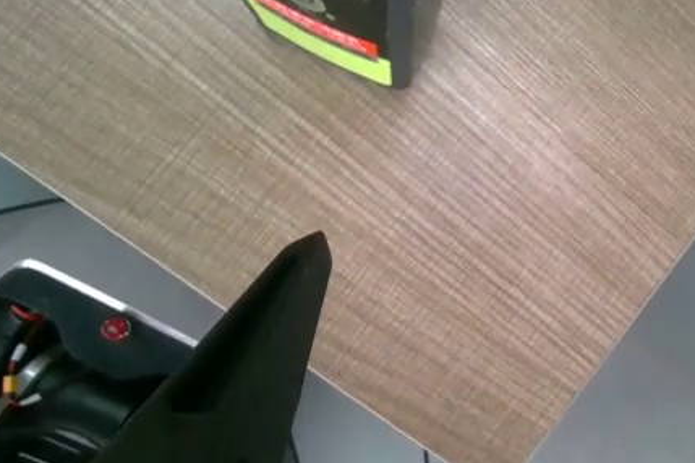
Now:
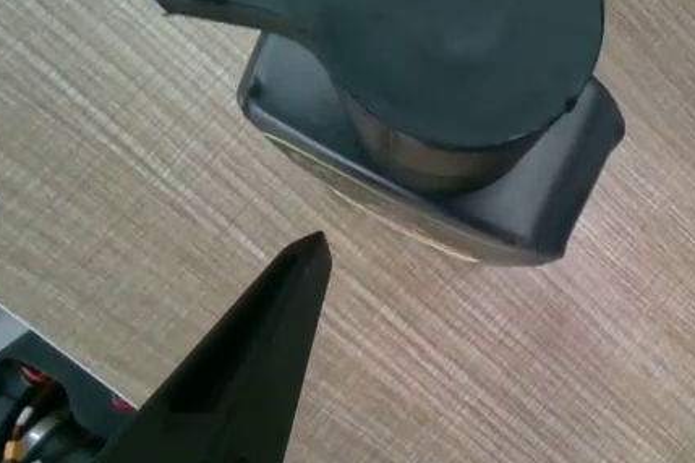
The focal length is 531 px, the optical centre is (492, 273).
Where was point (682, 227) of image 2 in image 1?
[586, 60]
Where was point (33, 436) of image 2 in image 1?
[29, 373]
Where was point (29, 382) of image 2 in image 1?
[20, 320]
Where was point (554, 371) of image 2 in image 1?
[476, 190]
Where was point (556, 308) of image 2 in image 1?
[474, 133]
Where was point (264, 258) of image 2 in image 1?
[207, 90]
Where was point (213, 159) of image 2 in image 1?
out of view
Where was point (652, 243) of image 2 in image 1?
[559, 75]
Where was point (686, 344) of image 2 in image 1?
[594, 166]
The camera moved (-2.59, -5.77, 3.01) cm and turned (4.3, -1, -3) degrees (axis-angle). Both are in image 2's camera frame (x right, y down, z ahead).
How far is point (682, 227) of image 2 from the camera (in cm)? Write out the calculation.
Same point in image 1: (586, 60)
Lens distortion: small
With the camera's turn undone = (586, 60) rotated by (-4.3, 1, 3) degrees = (603, 110)
Disparity in y = 110 − 227 = -117 px
Pixels from centre = 110 − 273 = -163 px
Depth = (focal length × move down − pixels from centre × move ahead) ÷ disparity = (531 × (-5.77) − (-163) × 3.01) ÷ (-117) = (-3063.87 − (-490.63)) ÷ (-117) = -2573.24 ÷ (-117) = 22.0 cm
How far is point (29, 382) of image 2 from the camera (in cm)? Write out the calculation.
Same point in image 1: (20, 320)
Lens distortion: small
With the camera's turn undone = (20, 320) rotated by (-4.3, 1, 3) degrees = (30, 335)
Disparity in y = 335 − 382 = -47 px
Pixels from centre = 335 − 273 = 62 px
Depth = (focal length × move down − pixels from centre × move ahead) ÷ disparity = (531 × (-5.77) − 62 × 3.01) ÷ (-47) = (-3063.87 − 186.62) ÷ (-47) = -3250.49 ÷ (-47) = 69.2 cm
